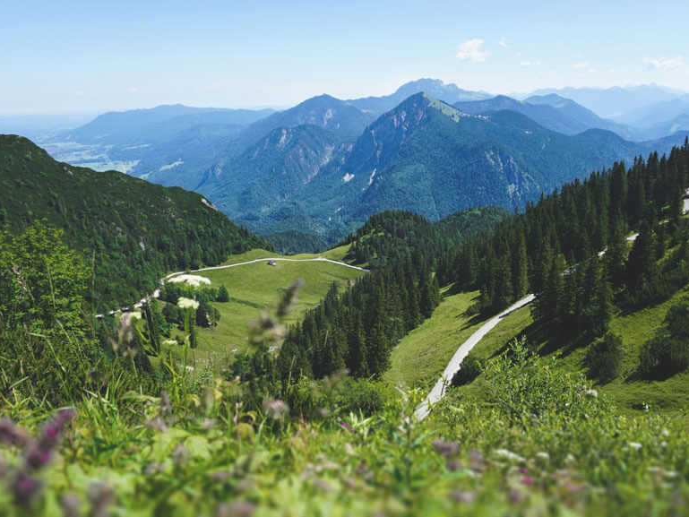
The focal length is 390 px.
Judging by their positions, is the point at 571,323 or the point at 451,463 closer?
the point at 451,463

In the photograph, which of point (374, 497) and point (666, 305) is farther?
point (666, 305)

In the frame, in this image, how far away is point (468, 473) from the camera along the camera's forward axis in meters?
3.54

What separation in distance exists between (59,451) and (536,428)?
6.81 m

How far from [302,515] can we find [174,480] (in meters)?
1.33

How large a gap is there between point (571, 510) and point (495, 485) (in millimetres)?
775

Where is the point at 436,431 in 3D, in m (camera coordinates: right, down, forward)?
(1.48, 2.76, 6.11)

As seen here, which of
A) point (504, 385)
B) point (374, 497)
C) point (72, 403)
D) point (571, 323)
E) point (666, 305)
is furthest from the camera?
point (571, 323)

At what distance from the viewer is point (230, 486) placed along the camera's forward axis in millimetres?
3211

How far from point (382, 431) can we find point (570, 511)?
3448 mm

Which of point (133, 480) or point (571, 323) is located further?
point (571, 323)

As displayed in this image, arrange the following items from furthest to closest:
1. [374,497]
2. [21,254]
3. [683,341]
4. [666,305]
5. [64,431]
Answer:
[666,305], [683,341], [21,254], [64,431], [374,497]

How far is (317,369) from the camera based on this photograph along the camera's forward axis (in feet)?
255

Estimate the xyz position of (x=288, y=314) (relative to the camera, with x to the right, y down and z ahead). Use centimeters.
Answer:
(-66, 67, 462)

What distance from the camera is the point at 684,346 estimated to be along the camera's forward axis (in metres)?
34.1

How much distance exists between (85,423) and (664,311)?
5723 cm

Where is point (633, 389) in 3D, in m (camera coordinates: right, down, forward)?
(26.31, 11.94, 34.33)

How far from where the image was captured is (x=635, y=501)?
307 centimetres

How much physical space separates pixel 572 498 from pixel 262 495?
2.57 metres

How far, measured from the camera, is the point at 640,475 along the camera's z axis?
3.84 m

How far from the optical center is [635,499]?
3132 mm

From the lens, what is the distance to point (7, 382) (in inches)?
265

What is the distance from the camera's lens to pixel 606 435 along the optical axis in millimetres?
5961
